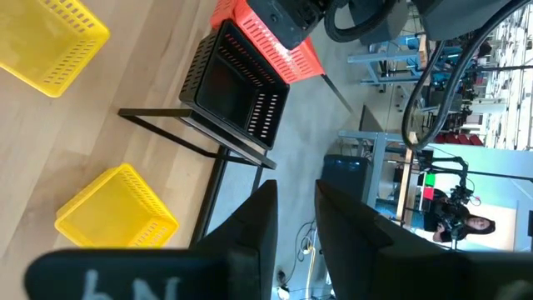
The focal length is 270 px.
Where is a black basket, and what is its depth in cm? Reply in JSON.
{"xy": [236, 87], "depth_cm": 40.0}
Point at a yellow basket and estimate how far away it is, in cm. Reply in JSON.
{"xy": [54, 36], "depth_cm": 34.3}
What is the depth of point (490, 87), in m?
2.456
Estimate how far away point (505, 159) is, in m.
2.304
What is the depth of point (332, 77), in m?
2.081
